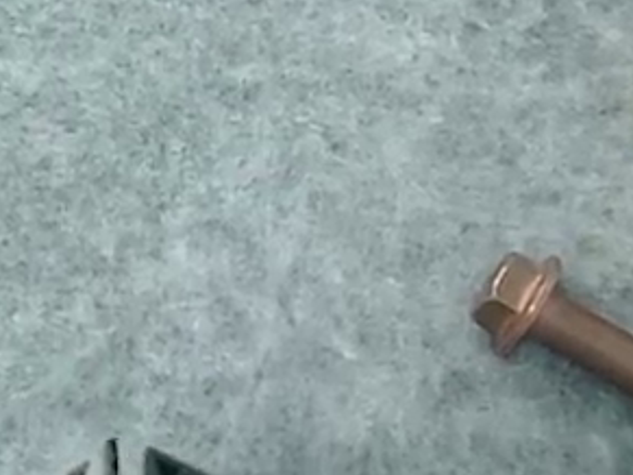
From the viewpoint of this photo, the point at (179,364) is 17 centimetres away.
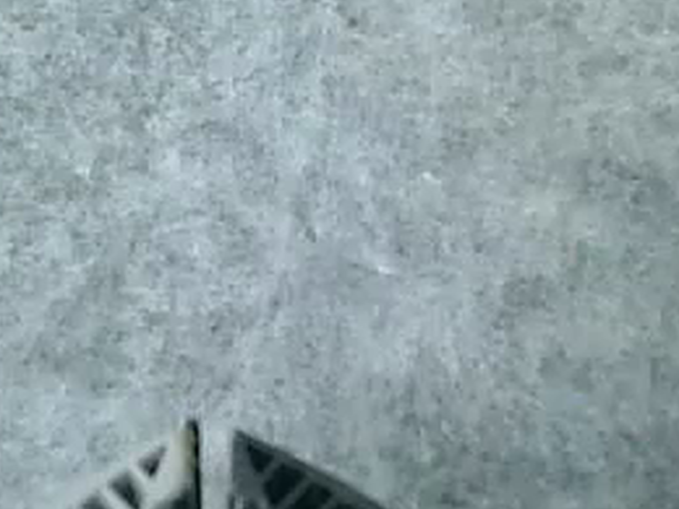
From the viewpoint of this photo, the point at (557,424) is 18 centimetres away.
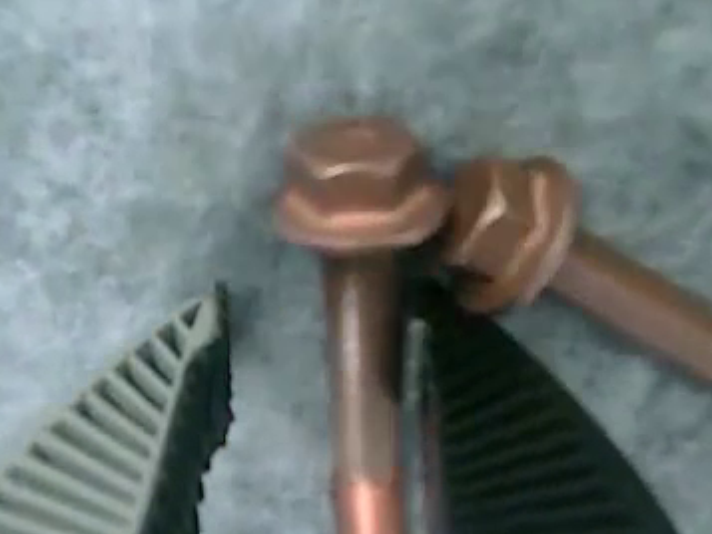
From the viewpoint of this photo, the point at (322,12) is 11 centimetres away.
